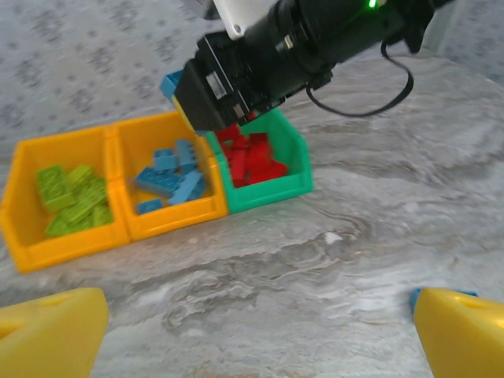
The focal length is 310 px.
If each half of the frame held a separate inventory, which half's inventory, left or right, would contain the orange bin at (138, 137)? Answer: left
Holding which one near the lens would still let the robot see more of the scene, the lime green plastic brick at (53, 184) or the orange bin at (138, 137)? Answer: the lime green plastic brick
